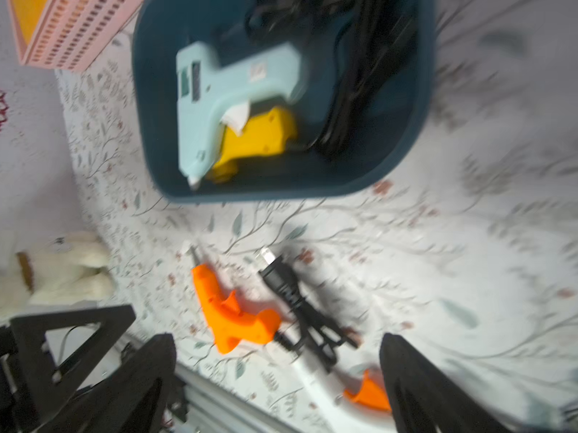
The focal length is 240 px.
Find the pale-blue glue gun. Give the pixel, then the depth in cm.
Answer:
(233, 83), 18.3 cm

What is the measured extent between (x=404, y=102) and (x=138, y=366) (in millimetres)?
195

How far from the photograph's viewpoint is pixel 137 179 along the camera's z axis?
1.261ft

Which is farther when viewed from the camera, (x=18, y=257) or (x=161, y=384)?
(x=18, y=257)

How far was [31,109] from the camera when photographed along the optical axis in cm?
52.7

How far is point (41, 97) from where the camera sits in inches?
21.27

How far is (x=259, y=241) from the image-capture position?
26.4 cm

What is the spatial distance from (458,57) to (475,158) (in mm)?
58

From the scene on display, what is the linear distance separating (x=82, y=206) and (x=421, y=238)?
682 mm

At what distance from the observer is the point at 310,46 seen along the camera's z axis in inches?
7.76

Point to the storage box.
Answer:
(262, 189)

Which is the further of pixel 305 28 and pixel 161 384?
pixel 305 28

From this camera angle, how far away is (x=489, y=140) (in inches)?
5.86

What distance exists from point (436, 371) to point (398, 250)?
11.8cm

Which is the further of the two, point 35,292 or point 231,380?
point 35,292

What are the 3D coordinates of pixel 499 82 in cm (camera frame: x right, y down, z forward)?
(11.8, -7.1, 14.2)

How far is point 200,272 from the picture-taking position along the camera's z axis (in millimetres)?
301

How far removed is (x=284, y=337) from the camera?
243 millimetres

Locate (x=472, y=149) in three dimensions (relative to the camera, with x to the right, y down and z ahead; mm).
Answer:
(112, -39, 153)
